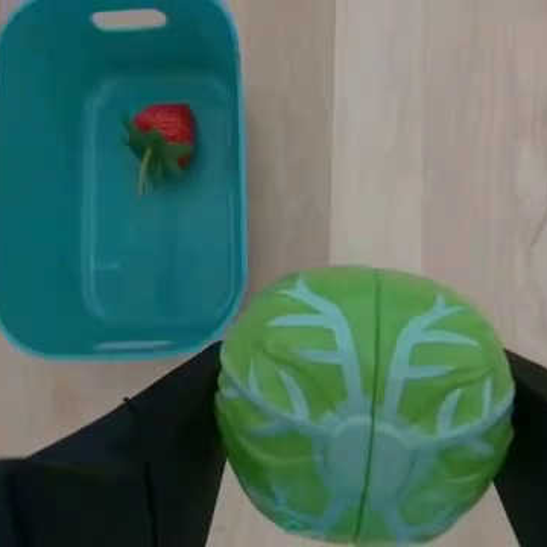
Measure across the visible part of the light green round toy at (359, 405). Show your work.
Real size ~ 4.9 cm
Edges: (216, 405), (511, 405)
Size in pixels = 511 - 216 = 295 px
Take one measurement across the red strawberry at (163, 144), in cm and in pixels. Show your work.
Real size ~ 3.4 cm
Edges: (152, 105), (171, 174)
Size in pixels = sqrt((171 - 152)**2 + (174 - 105)**2) = 72 px
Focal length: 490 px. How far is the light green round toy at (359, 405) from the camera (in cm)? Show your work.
Distance = focal length * real size / size in pixels = 490 * 4.9 / 295 = 8.1 cm
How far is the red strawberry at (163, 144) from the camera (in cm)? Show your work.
Distance = focal length * real size / size in pixels = 490 * 3.4 / 72 = 23.1 cm
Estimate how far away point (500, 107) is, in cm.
26.4
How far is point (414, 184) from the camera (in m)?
0.263
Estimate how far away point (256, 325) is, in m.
0.085
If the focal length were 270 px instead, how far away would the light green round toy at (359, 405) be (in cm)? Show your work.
Distance = focal length * real size / size in pixels = 270 * 4.9 / 295 = 4.5 cm
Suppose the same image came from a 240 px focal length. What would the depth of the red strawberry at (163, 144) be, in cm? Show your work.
Distance = focal length * real size / size in pixels = 240 * 3.4 / 72 = 11.3 cm
